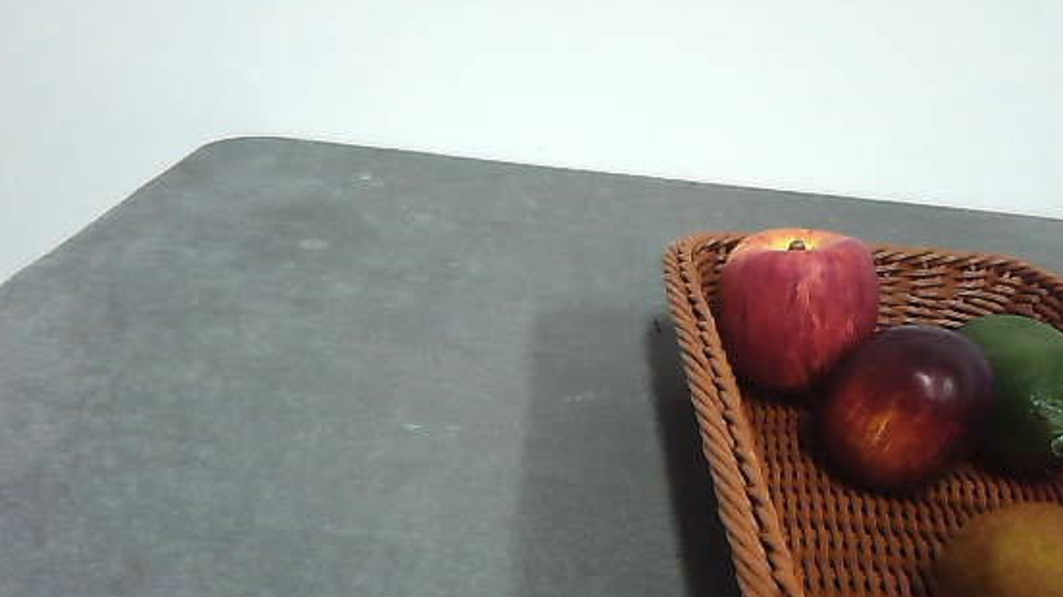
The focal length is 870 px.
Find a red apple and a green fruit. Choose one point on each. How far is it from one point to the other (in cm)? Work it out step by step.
Red apple: at (798, 287), depth ≈ 36.2 cm
Green fruit: at (1046, 382), depth ≈ 33.7 cm
Offset across the image ≈ 9.6 cm
Depth offset = 36.2 - 33.7 = 2.5 cm
Total distance = sqrt(offset across the image^2 + depth offset^2) = sqrt(9.6^2 + 2.5^2) = 9.9 cm
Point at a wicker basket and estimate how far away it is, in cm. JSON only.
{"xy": [832, 557], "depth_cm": 31.2}
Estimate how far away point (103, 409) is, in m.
0.364
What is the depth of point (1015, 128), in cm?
68.7
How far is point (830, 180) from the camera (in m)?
0.716
